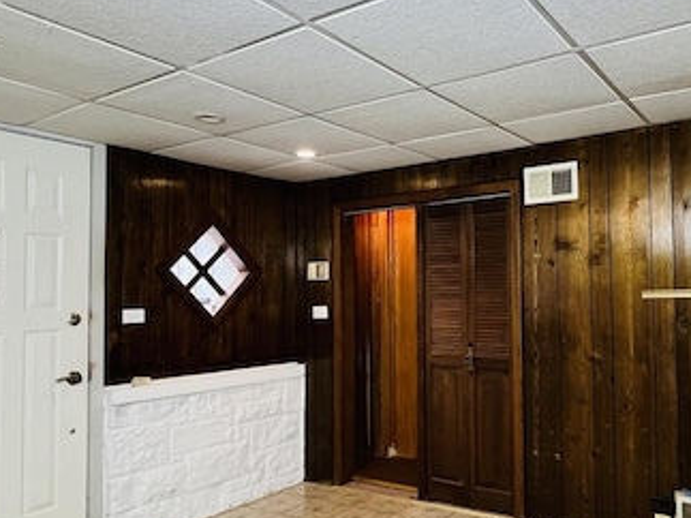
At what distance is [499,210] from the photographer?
3894 mm

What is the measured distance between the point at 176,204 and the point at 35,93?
1368mm

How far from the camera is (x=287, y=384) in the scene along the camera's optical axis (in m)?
4.81

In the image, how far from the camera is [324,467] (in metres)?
4.76

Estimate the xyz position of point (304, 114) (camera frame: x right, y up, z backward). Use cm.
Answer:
(-18, 75, -313)

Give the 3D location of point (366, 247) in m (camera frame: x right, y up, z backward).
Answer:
(0.24, 0.10, -5.30)

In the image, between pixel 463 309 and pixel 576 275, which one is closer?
pixel 576 275

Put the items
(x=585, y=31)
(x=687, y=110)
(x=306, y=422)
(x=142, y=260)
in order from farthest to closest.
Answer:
(x=306, y=422)
(x=142, y=260)
(x=687, y=110)
(x=585, y=31)

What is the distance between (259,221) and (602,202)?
2651 millimetres

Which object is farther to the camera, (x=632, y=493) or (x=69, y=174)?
(x=69, y=174)

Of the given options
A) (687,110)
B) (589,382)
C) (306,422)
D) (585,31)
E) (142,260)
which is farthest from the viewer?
(306,422)

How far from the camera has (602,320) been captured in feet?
10.8

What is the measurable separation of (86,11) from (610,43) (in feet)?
6.06

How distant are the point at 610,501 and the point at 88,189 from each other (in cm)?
368

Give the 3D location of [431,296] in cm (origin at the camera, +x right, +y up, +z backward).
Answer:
(68, -29, -432)

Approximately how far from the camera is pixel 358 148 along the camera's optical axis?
3.82 m

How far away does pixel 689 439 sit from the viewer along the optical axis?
2.92 metres

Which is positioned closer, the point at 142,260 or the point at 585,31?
the point at 585,31

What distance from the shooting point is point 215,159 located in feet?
14.0

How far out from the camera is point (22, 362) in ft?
11.7

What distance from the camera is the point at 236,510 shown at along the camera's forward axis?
4.31 meters

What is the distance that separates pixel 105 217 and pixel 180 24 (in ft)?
6.56

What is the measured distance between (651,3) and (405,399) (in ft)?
13.8
